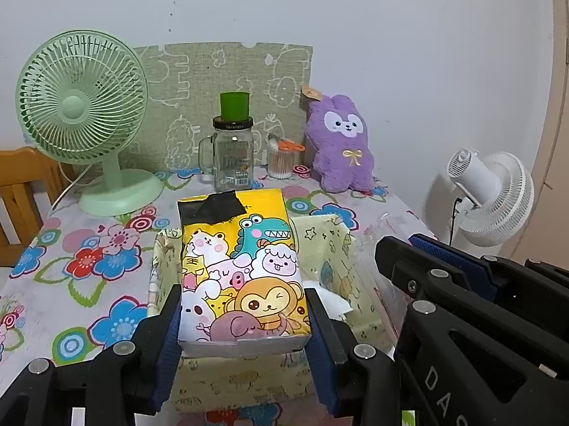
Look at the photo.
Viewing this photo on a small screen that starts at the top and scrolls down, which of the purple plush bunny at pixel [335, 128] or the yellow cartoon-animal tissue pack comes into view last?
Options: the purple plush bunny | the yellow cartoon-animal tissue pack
the yellow cartoon-animal tissue pack
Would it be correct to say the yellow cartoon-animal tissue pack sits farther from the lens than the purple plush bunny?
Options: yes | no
no
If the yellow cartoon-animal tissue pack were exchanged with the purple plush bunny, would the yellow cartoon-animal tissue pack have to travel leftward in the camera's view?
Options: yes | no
no
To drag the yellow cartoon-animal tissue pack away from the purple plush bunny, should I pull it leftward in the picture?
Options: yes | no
yes
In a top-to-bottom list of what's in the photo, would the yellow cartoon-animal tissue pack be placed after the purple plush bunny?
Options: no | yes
yes
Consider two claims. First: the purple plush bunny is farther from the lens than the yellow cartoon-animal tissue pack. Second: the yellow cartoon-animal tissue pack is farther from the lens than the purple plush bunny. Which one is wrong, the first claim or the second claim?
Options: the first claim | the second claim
the second claim
